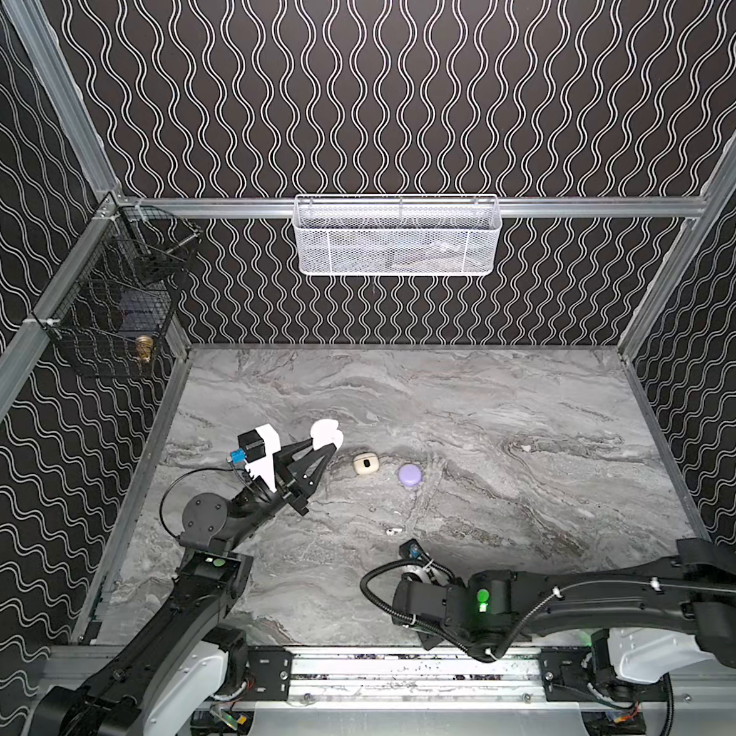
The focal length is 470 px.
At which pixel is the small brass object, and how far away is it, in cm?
(144, 342), 83.1 cm
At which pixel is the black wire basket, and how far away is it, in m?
(109, 313), 0.952 m
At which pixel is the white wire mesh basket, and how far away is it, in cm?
(335, 236), 103.9 cm
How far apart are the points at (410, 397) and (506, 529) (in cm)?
37.7
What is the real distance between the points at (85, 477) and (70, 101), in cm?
65.1
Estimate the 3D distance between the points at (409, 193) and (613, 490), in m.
0.747
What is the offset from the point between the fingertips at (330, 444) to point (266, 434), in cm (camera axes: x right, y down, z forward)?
-7.5, -2.2, -8.8
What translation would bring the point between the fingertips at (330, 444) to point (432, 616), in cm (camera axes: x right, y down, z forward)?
14.0, 20.1, -12.5
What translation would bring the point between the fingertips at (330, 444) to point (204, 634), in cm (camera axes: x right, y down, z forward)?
-14.1, 22.0, -13.1
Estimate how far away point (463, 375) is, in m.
1.175
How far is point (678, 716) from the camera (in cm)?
71.2
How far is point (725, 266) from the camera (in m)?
0.906
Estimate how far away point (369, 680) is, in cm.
77.1
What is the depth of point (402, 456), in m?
1.029
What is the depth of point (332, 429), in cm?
69.9
